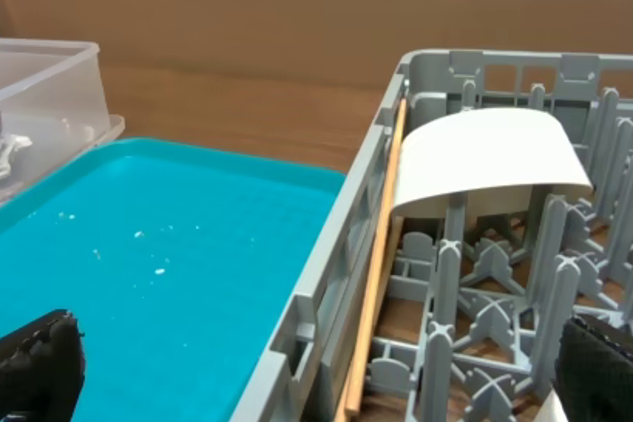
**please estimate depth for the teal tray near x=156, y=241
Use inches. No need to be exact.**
16 in

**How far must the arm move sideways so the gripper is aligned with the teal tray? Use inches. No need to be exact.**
Left: 5 in

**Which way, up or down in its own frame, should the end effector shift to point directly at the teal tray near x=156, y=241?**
Down

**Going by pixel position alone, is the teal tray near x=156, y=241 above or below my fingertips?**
Above

